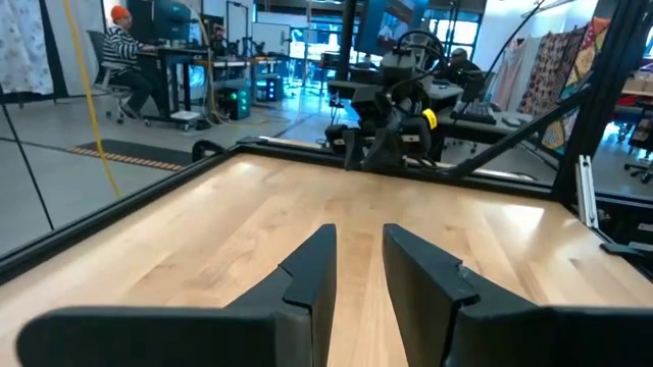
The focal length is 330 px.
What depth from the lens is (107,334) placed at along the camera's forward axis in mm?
35

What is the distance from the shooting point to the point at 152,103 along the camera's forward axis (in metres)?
4.37

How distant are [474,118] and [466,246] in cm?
80.4

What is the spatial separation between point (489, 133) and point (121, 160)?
2983mm

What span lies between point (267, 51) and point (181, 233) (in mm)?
4956

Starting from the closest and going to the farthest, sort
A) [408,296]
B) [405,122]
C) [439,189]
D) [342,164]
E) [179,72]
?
1. [408,296]
2. [405,122]
3. [439,189]
4. [342,164]
5. [179,72]

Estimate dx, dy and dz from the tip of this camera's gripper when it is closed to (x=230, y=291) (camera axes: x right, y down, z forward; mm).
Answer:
(-113, 89, 231)

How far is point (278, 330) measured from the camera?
35mm

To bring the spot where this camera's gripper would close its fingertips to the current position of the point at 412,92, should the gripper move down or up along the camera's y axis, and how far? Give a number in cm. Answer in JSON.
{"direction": "up", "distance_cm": 18.5}

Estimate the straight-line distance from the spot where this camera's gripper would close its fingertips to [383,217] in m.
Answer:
0.45

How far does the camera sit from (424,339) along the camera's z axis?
72mm

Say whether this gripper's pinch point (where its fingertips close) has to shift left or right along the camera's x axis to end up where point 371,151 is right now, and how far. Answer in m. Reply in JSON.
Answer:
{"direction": "right", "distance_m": 0.059}

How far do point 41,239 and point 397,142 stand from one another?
0.49 m

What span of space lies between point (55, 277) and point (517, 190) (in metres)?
0.78

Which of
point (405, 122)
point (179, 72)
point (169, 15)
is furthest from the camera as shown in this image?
point (179, 72)

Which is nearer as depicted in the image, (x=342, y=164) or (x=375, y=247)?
(x=375, y=247)

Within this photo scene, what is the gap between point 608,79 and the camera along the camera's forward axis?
599mm

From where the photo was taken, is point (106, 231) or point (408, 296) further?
point (106, 231)

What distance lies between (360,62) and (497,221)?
932mm

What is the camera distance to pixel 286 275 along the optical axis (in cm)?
7.0

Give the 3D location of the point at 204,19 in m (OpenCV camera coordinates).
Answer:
(-1.623, -2.175, 4.272)

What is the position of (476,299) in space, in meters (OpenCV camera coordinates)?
(0.027, 0.021, 0.060)

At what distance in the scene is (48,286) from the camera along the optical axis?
12.46 inches

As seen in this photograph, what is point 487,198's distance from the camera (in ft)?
2.21

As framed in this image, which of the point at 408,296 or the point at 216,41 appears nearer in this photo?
the point at 408,296

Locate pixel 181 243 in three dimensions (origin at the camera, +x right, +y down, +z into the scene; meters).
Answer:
(-0.187, 0.071, 0.416)

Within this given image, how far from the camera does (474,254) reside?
464 millimetres
